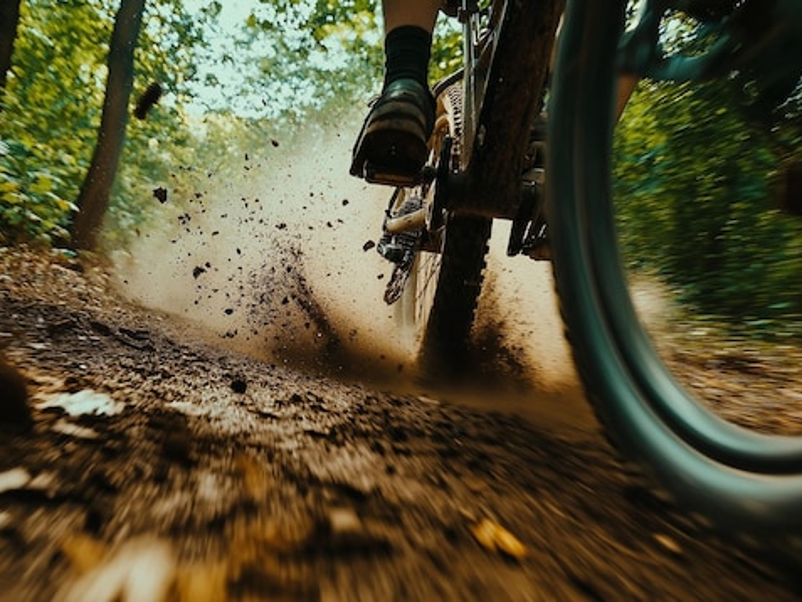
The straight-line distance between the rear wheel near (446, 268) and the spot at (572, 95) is 479 mm.
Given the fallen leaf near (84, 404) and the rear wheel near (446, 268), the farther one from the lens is the rear wheel.
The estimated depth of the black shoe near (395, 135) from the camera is 920 mm.
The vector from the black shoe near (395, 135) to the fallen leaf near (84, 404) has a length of 579 mm.
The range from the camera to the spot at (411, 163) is 965 mm.
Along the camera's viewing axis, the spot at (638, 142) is 718 mm out.
